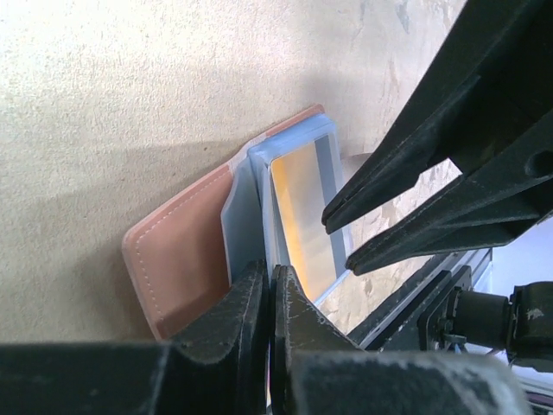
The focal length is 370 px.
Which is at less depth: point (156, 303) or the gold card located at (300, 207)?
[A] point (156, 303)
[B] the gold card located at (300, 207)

A

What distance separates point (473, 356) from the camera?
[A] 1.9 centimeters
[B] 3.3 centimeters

B

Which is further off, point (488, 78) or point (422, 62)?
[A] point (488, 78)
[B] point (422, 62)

B

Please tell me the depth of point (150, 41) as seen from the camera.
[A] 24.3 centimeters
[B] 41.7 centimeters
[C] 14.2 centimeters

C

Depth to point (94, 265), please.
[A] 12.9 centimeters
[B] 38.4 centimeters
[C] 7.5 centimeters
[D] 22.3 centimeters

A

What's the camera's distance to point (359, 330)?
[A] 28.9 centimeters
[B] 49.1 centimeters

A

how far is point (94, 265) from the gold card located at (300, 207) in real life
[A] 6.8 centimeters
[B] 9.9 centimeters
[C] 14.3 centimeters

B

